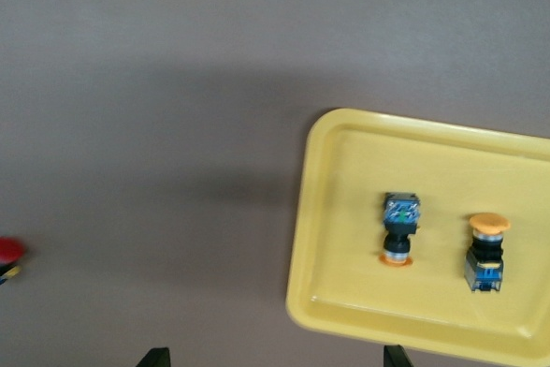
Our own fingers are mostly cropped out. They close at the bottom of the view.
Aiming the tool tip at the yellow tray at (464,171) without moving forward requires 0.183m to the right and 0.085m up.
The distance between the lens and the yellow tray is 0.377m.
